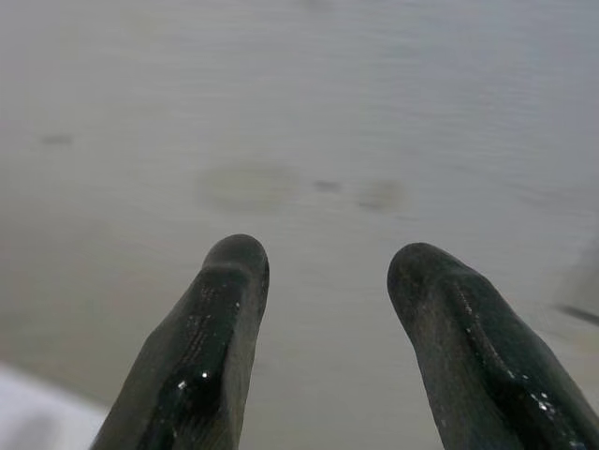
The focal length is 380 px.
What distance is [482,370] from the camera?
0.198ft

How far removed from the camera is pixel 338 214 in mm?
274

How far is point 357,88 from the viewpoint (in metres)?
0.24

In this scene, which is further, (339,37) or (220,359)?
(339,37)

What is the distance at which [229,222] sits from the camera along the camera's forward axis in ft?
0.96

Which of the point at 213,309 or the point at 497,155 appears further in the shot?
the point at 497,155

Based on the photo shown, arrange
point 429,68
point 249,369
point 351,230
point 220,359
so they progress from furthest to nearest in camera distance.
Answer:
point 351,230 → point 429,68 → point 249,369 → point 220,359

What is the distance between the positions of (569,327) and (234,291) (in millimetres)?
285

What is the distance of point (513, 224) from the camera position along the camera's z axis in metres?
0.25

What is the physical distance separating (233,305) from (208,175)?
0.761 ft

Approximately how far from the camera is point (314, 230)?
0.921ft

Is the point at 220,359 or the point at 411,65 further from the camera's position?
the point at 411,65

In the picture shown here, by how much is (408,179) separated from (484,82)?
0.240 ft

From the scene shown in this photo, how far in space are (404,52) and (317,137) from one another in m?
0.07

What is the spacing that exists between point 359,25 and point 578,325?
0.25 m

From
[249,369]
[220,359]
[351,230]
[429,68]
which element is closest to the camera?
[220,359]

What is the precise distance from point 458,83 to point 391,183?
73mm

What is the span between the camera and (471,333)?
6.4 centimetres

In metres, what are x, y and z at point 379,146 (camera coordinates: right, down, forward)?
(0.051, -0.052, 0.254)

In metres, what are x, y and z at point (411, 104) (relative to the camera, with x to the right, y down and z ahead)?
(0.069, -0.076, 0.242)

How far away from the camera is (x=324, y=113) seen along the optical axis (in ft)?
0.83

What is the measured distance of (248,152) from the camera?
0.27m

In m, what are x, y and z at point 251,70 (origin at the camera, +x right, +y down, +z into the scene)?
(-0.035, -0.103, 0.256)
